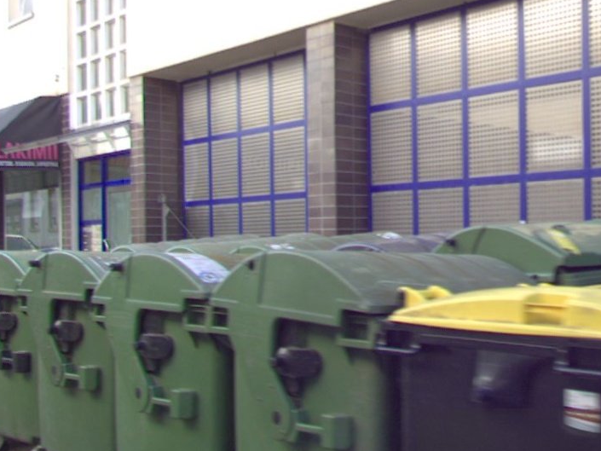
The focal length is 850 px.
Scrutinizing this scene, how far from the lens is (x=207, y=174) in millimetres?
12622

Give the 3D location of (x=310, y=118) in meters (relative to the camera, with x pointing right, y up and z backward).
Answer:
(0.14, 1.17, -9.77)

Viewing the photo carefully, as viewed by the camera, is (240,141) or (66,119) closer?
(240,141)

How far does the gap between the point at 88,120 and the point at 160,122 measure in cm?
198

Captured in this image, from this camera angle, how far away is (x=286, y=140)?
11065mm

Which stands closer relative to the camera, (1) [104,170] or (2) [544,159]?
(2) [544,159]

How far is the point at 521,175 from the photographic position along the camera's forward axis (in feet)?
25.8

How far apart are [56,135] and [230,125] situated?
4230 millimetres

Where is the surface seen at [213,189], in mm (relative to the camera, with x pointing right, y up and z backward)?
(-1169, 488, -12501)

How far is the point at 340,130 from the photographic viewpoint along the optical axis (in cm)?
941

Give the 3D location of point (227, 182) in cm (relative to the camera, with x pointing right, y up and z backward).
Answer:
(-95, 59, -1219)

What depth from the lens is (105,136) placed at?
1397cm

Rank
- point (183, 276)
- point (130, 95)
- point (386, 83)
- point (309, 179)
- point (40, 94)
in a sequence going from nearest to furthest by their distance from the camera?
point (183, 276)
point (386, 83)
point (309, 179)
point (130, 95)
point (40, 94)

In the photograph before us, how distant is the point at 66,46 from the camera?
1488 cm

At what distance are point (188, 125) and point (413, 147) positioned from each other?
15.9 feet

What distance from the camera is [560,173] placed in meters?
7.46

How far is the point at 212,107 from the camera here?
492 inches

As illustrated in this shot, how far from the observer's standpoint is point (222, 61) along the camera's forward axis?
11.8 m

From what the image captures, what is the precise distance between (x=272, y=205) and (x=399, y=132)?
2576mm

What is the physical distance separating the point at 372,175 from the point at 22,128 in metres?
7.39

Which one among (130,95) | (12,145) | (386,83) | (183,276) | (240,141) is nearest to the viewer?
(183,276)

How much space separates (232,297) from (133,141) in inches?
383

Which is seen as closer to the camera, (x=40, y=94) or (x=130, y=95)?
(x=130, y=95)
